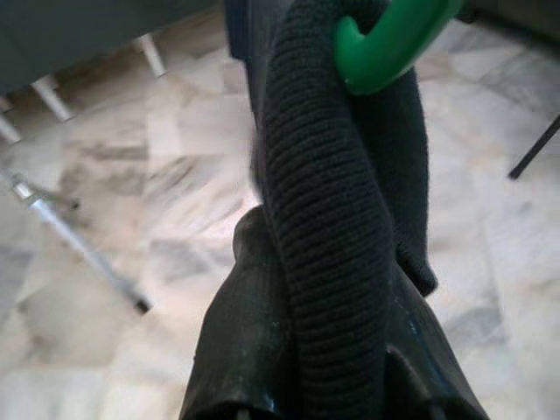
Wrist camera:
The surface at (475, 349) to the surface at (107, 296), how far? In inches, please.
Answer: 34 in
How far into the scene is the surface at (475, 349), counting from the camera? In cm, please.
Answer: 73 cm
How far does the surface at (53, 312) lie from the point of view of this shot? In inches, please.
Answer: 34 in
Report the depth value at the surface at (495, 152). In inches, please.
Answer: 38 in
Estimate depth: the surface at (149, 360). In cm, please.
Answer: 77 cm
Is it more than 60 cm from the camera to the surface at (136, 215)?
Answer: Yes
